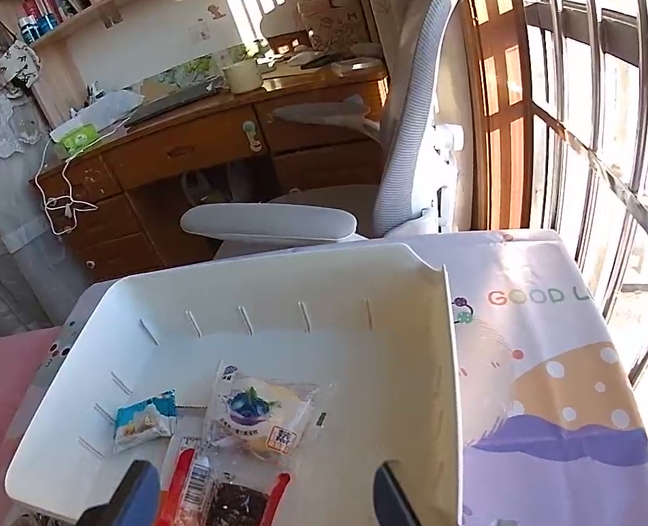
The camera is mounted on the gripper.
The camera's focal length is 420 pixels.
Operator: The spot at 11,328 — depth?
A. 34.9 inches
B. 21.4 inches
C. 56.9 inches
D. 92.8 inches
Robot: C
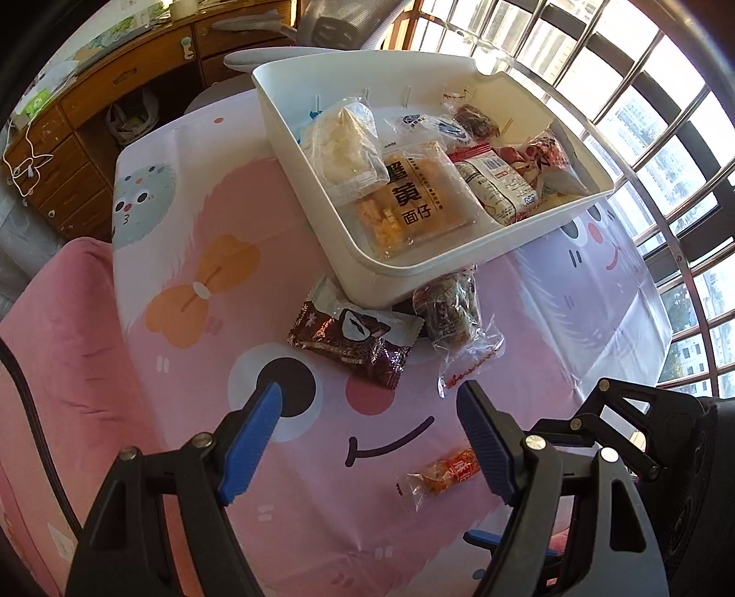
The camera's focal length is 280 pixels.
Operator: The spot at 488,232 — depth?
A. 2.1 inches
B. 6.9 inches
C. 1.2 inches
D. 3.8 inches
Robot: B
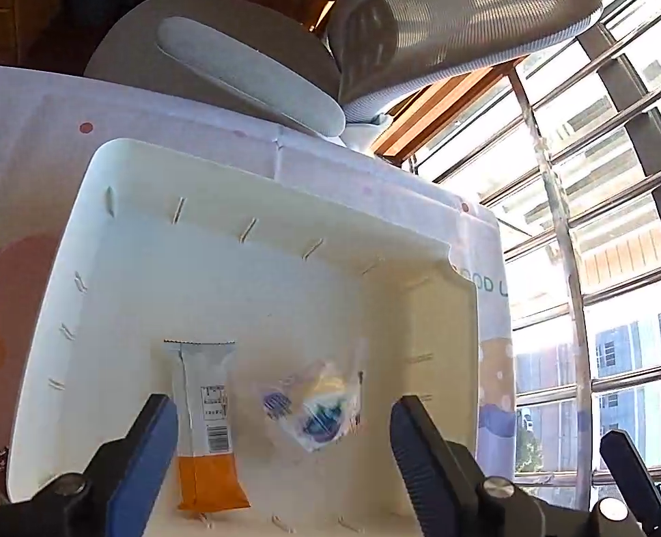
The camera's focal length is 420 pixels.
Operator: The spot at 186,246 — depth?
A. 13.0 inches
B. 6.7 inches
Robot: A
